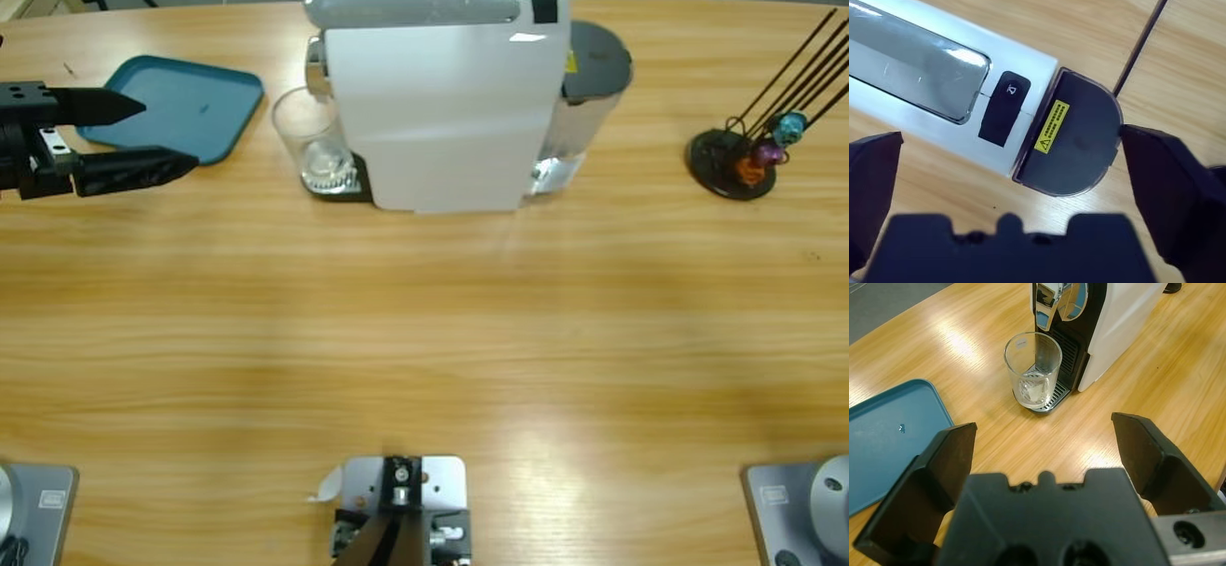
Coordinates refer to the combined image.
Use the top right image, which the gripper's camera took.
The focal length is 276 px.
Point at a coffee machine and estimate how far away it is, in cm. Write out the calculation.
Position in the image: (927, 90)
Endpoints: (913, 134), (964, 20)
Size in the image = sqrt((964 - 913)**2 + (134 - 20)**2) = 125 px
Real size ~ 9.2 cm
Depth = focal length * real size / size in the image = 276 * 9.2 / 125 = 20.3 cm
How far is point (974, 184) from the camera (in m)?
0.411
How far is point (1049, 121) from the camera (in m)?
0.232
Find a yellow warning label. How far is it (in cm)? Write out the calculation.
Position in the image: (1054, 124)
Endpoints: (1040, 151), (1062, 102)
Size in the image = sqrt((1062 - 1040)**2 + (151 - 102)**2) = 54 px
Real size ~ 4.5 cm
Depth = focal length * real size / size in the image = 276 * 4.5 / 54 = 23.0 cm
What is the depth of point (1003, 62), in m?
0.184
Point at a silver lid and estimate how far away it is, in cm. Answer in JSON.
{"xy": [875, 51], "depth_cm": 18.8}
